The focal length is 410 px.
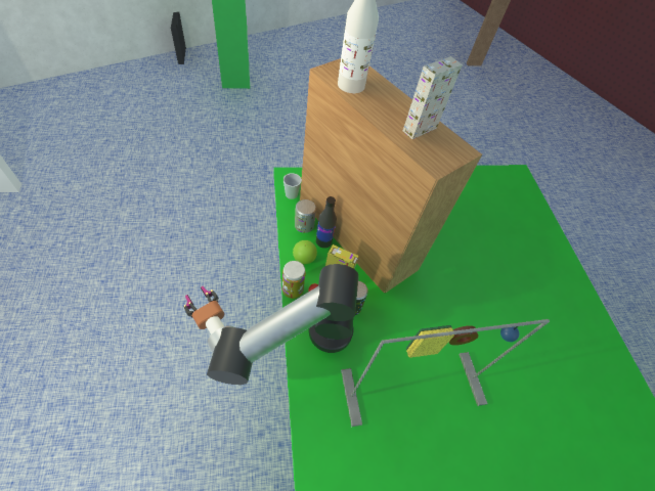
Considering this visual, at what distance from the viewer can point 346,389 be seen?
1.191m

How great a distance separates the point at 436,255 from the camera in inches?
59.72

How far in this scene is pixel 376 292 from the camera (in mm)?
1400

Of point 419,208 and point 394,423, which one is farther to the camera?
point 394,423

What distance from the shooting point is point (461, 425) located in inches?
46.43

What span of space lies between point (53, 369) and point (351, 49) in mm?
1840

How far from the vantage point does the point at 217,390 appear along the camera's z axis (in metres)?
1.847

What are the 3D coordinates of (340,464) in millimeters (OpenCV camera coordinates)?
(34, 585, 1088)

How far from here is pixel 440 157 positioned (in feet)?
3.263

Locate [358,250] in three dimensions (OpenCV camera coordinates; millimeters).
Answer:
(107, 16, 1403)

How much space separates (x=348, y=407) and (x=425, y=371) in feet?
0.882

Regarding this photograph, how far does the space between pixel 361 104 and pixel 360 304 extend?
591 mm

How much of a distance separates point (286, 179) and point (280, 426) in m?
1.070

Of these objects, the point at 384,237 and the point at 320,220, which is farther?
the point at 320,220

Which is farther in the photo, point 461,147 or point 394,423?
point 394,423

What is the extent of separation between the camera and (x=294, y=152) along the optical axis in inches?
109.21

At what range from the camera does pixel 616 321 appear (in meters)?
2.278

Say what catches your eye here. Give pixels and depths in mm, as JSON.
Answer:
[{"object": "jar", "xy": [293, 279], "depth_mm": 1251}, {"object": "bottle", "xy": [326, 224], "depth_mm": 1368}, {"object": "box", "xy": [431, 96], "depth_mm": 928}, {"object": "can", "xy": [305, 216], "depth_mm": 1426}]
